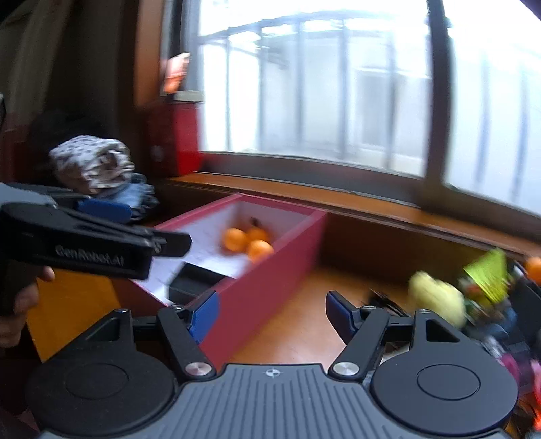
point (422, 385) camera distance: 45 millimetres.
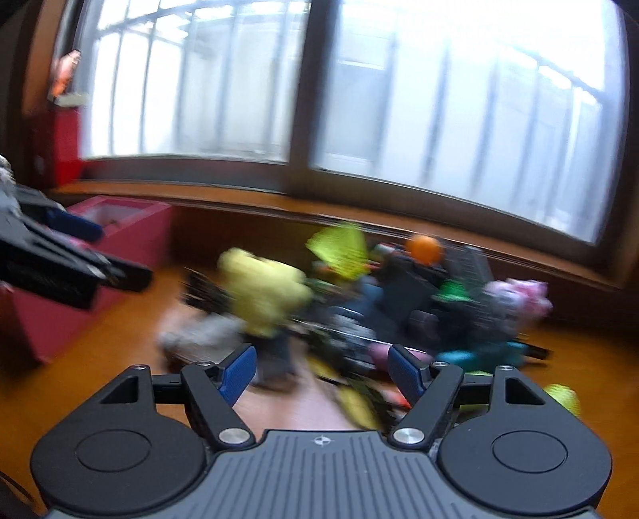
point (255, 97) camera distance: 546 millimetres.
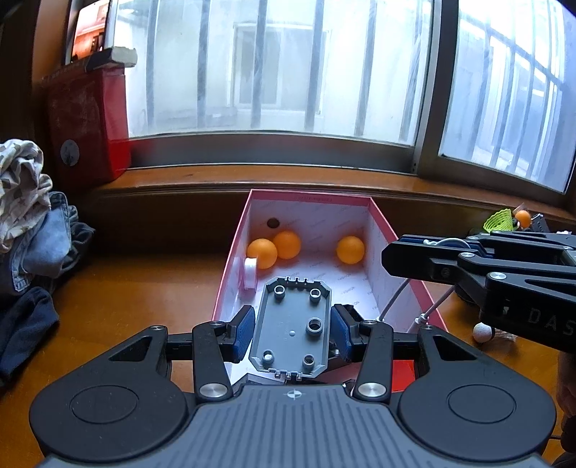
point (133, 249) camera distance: 368 millimetres.
